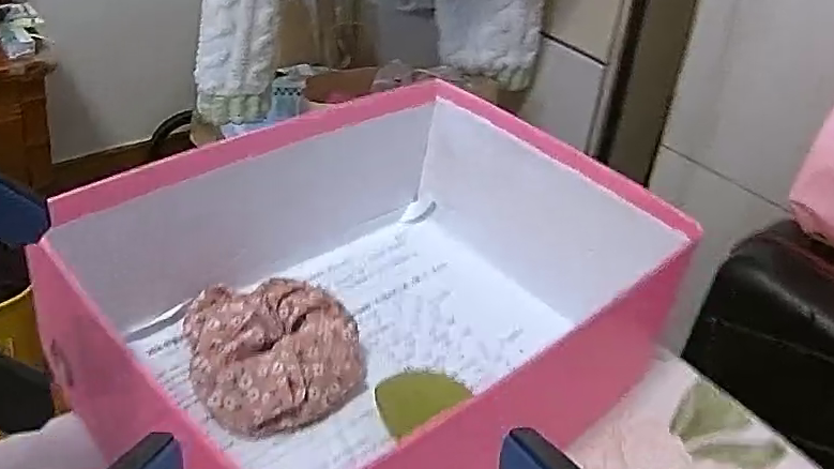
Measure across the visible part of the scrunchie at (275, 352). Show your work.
Real size ≈ 9.0 cm
Edge pixels: (190, 369), (359, 341)
Apparent size = √((359 − 190)² + (369 − 341)²) = 171 px
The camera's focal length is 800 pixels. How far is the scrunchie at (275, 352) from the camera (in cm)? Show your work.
Depth = focal length × real size ÷ apparent size = 800 × 9.0 ÷ 171 = 42.1 cm
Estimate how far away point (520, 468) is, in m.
0.121
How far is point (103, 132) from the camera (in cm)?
165.8
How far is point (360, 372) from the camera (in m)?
0.421
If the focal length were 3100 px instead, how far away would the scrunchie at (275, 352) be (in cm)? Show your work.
Depth = focal length × real size ÷ apparent size = 3100 × 9.0 ÷ 171 = 163.2 cm
